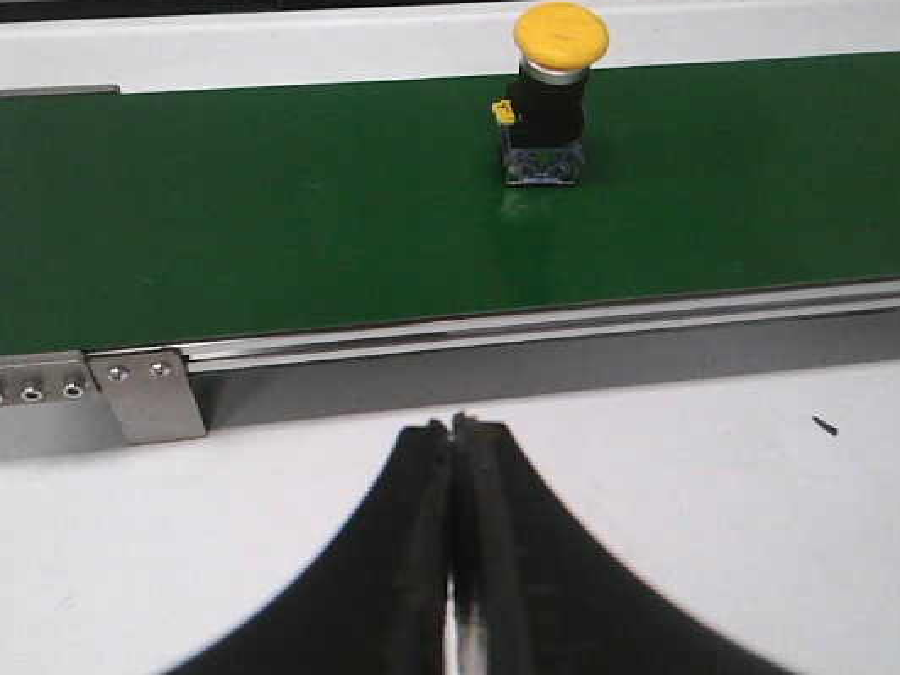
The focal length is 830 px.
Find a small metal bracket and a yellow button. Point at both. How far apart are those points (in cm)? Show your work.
Small metal bracket: pixel (148, 393), depth ≈ 33.7 cm
Yellow button: pixel (557, 34), depth ≈ 33.2 cm
Difference in the image plane ≈ 21.9 cm
Depth difference = 33.7 − 33.2 = 0.5 cm
Straight-line distance = √(difference in the image plane² + depth difference²) = √(21.9² + 0.5²) = 21.9 cm
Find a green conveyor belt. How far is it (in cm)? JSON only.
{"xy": [170, 217], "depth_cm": 36.0}
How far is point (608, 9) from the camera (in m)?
0.594
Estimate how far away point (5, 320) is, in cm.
32.1
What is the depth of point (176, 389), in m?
0.338
